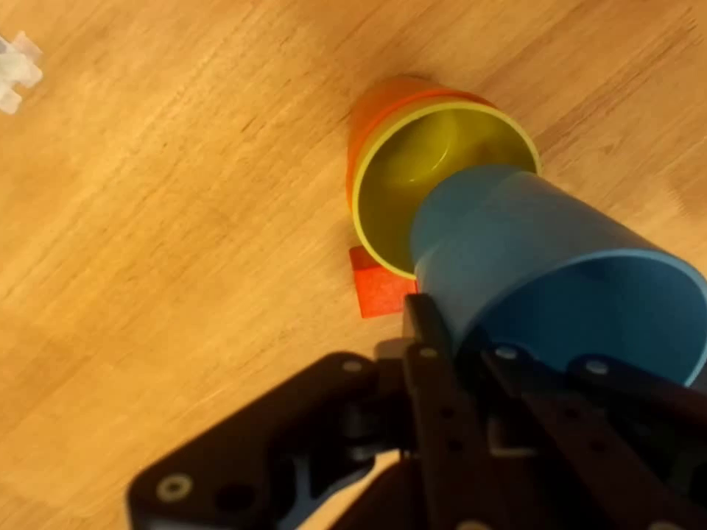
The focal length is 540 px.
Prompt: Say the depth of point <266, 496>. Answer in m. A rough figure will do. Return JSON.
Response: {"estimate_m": 0.09}

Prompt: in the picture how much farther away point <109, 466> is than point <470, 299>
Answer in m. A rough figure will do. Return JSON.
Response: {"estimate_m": 0.28}

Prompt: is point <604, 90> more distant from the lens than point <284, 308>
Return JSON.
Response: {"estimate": false}

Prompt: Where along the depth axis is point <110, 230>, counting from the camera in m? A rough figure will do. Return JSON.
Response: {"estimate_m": 0.32}

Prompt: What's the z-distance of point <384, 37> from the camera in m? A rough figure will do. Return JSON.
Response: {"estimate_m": 0.28}

